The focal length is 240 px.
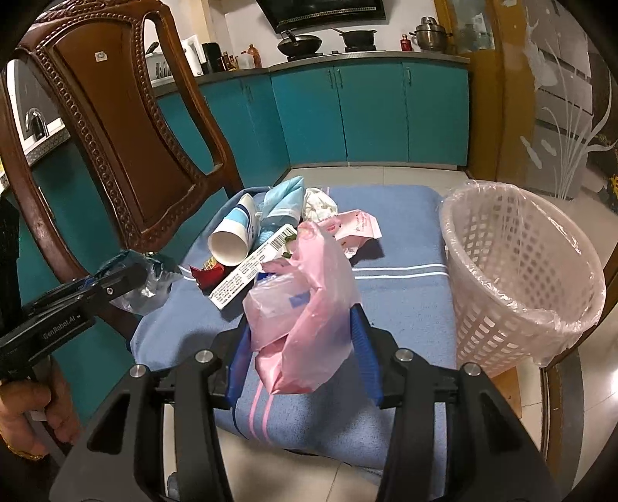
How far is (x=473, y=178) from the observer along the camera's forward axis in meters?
1.191

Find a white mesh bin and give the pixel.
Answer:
(522, 270)

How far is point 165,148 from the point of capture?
0.326 metres

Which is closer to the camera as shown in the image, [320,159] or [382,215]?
[382,215]

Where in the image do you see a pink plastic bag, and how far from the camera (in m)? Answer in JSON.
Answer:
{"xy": [305, 286], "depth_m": 0.115}

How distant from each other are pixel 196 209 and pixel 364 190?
31.1 centimetres

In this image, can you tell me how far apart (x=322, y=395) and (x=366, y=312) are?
0.325 ft

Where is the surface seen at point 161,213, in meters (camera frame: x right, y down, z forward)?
(-0.229, -0.060, 0.324)

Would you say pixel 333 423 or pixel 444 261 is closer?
pixel 333 423

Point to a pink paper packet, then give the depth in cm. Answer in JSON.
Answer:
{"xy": [355, 226], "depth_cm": 28.6}

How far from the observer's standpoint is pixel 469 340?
244 millimetres

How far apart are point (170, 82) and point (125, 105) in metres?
0.627

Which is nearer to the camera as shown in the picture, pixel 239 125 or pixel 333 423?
pixel 333 423

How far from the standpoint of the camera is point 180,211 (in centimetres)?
35.6

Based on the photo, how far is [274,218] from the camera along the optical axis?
32.3cm

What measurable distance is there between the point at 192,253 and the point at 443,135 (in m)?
1.538

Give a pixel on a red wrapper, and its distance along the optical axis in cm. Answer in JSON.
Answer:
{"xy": [209, 272], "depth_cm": 28.7}

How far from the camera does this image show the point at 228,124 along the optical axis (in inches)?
38.59

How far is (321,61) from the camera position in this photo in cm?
109.3

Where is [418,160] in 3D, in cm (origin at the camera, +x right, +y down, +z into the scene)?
(75.3, -60.0, 137.5)

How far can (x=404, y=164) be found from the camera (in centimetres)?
143.0

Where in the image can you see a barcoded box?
(251, 274)
